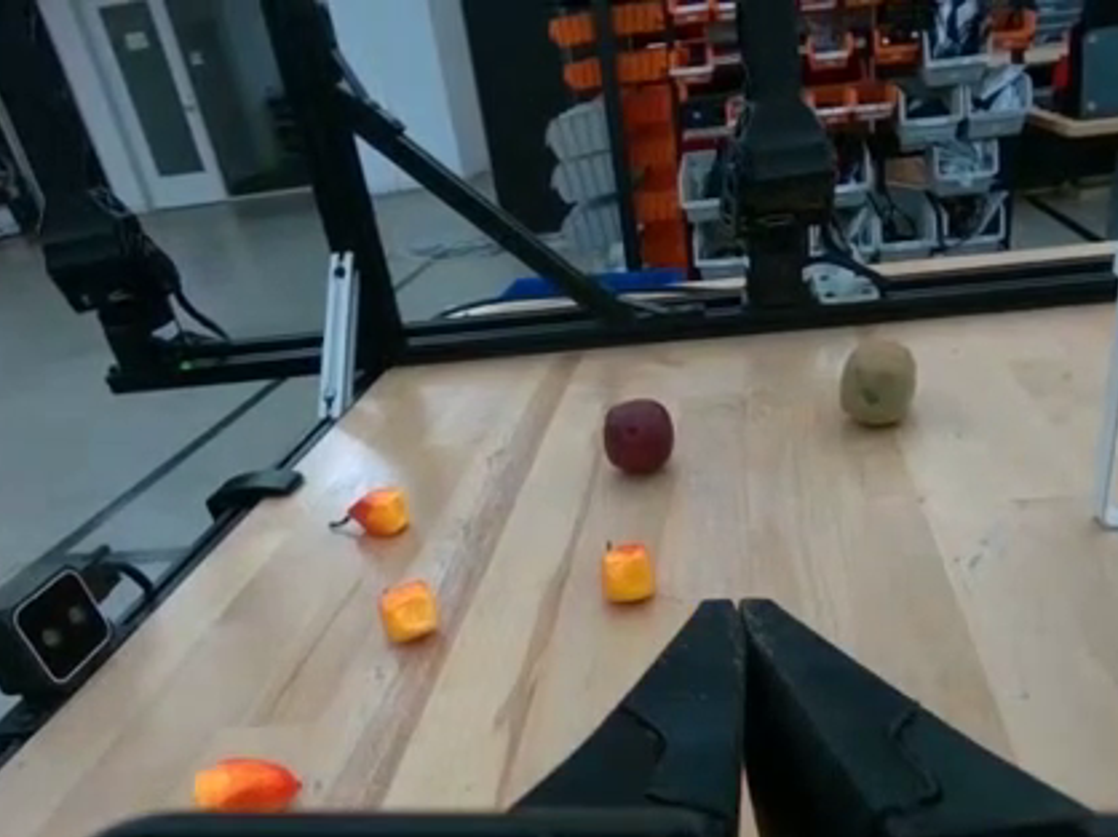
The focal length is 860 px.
To get to the dark red ball, must the brown-green oval fruit near (878, 375) move right or left in the picture?
left

Compared with 2 inches, is the dark red ball wider?
no

Is the brown-green oval fruit near (878, 375) too wide for the jaws at an opening of 3.8 inches?
no

